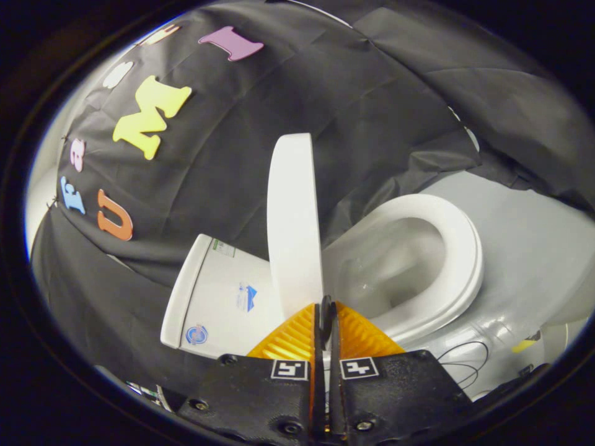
[request] is the white toilet lid @ (292, 217) behind the tank @ (219, 300) depth-wise
[reply] nope
[request] More than 30 in between the camera and the bowl @ (386, 267)?
[reply] nope
[request] I'm checking: the surface at (168, 246) further than 90 in from the camera?
[reply] nope
[request] So how far away from us is the surface at (398, 99) in this picture?
[reply] 25.3 in
